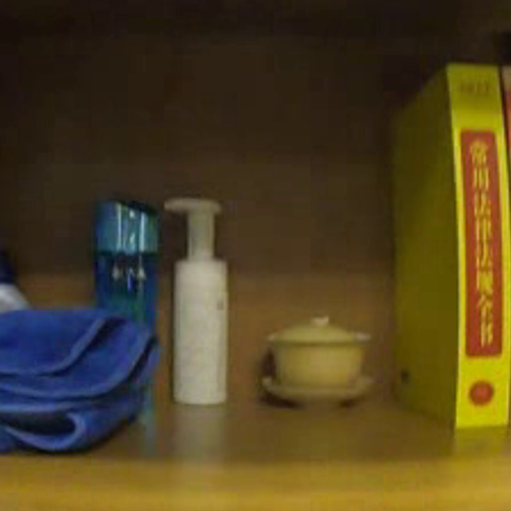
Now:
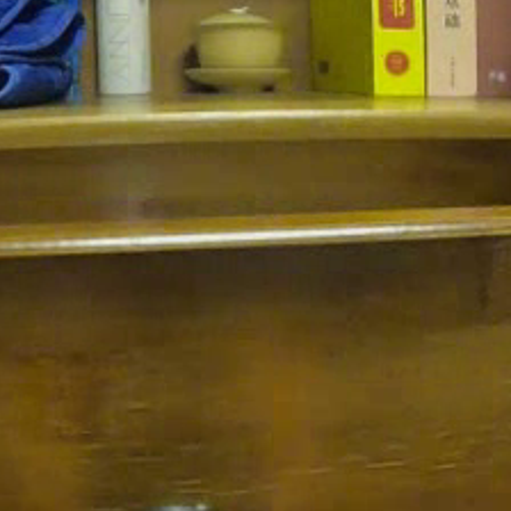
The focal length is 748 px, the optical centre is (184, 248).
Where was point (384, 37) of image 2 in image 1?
[470, 367]
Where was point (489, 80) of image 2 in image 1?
out of view
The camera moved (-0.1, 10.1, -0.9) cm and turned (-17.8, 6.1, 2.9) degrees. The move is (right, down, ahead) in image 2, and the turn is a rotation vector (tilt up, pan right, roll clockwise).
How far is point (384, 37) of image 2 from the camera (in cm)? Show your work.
Match in image 1: (470, 367)
Lens distortion: too large to triangulate
Estimated depth ≈ 50.7 cm
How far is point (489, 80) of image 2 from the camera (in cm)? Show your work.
Match in image 1: out of view, so can't triangulate
Estimated depth ≈ 51.6 cm
